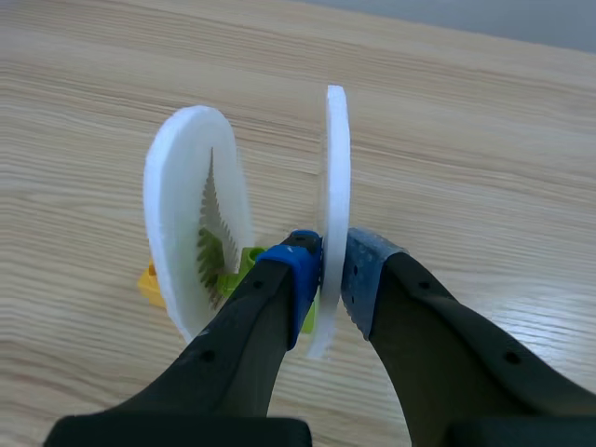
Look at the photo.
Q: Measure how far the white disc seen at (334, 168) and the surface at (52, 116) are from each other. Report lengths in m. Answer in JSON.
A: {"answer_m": 0.23}
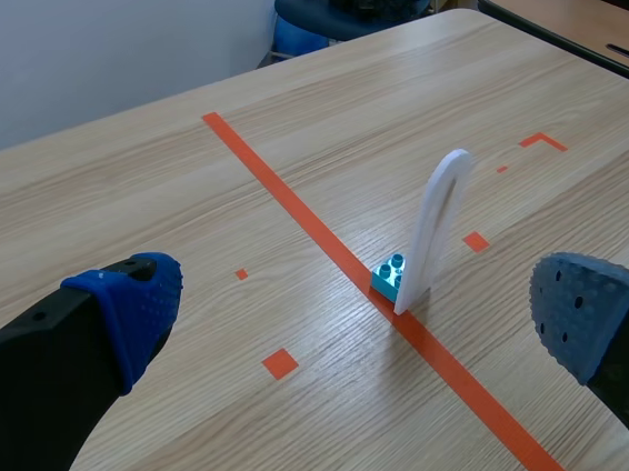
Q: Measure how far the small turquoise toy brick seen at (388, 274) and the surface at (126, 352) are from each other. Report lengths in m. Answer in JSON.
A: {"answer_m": 0.28}
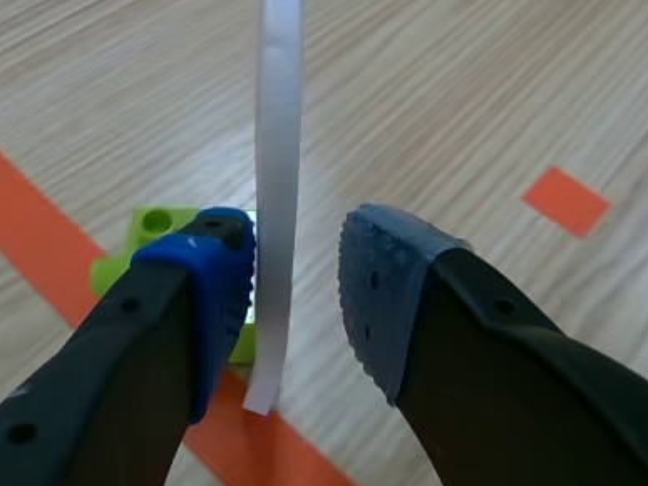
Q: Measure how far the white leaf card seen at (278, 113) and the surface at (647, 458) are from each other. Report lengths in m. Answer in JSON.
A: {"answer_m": 0.07}
